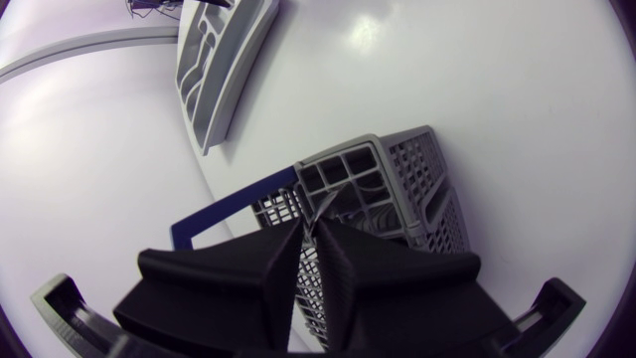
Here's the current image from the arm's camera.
(1) How far do you reckon the organizer at (x=214, y=70) is from the basket at (x=407, y=173)? Answer in cm.
Solution: Roughly 39.8cm
(2) Quick one: depth of the organizer at (x=214, y=70)? Answer in cm.
Solution: Roughly 38.1cm
(3) Along the viewing direction, how far away is the basket at (x=407, y=173)? Answer in cm.
Solution: Roughly 12.1cm
(4) In terms of distance from the camera, does pixel (x=472, y=59) exceed pixel (x=329, y=129)? True or false?
Solution: False
(5) What's the depth of pixel (x=351, y=65) in this frame? Answer in cm.
Solution: Roughly 23.1cm
